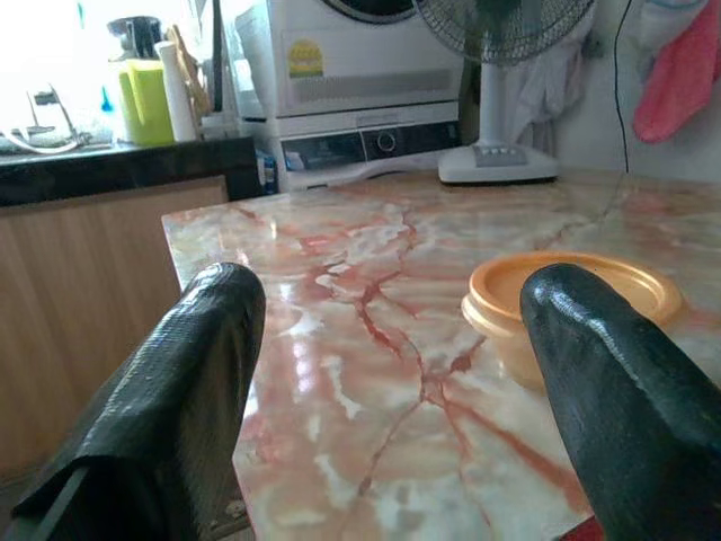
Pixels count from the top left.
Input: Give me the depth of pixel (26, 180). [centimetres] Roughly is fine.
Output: Its depth is about 96 cm.
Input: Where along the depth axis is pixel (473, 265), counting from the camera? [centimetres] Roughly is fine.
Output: It's about 48 cm away.
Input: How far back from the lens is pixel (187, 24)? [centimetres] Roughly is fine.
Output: That's 127 cm.
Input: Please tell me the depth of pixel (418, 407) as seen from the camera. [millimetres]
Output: Roughly 271 mm from the viewpoint.
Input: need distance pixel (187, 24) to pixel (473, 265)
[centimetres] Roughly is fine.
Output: About 121 cm, straight-line.
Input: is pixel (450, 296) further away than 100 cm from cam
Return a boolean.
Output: false
